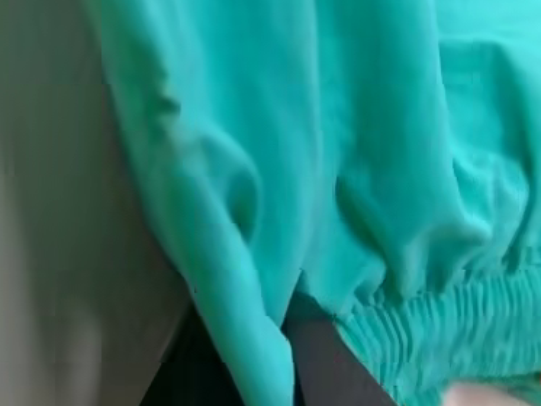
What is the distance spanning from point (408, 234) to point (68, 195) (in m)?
0.056

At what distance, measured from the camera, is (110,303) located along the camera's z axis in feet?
0.264

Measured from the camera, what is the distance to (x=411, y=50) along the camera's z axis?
0.097 meters

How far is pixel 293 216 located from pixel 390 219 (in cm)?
2.9

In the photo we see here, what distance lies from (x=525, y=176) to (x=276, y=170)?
0.218ft

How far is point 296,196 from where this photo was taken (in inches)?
3.03

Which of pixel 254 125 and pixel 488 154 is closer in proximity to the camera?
pixel 254 125

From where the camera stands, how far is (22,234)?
2.87 inches

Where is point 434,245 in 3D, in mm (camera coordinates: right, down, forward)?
(28, 8, 104)

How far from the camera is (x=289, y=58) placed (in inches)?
3.05

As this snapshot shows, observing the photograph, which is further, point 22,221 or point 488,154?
point 488,154

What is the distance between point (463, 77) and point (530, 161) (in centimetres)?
2.1

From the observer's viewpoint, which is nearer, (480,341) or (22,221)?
(22,221)

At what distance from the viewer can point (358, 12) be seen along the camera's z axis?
0.095 m

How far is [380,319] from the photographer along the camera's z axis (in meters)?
0.103

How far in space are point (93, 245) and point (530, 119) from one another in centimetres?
8.8

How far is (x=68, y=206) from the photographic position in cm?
7.7

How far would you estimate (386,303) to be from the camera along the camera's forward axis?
0.104m

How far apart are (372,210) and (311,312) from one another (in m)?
0.031

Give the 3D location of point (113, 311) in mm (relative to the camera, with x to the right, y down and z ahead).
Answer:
(-23, 16, 81)

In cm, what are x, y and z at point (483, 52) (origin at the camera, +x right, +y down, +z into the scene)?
(4.0, -2.9, 11.9)
